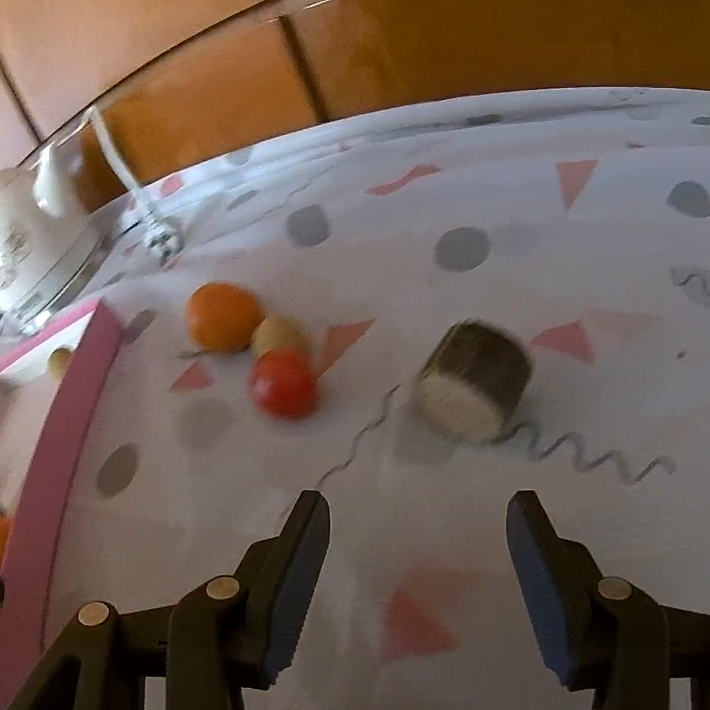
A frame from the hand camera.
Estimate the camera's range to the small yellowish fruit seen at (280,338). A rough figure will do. 19 cm
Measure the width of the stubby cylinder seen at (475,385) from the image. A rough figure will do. 3 cm
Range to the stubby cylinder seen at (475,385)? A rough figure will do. 14 cm
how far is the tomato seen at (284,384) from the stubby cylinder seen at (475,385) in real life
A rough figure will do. 8 cm
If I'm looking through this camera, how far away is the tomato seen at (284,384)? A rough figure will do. 17 cm
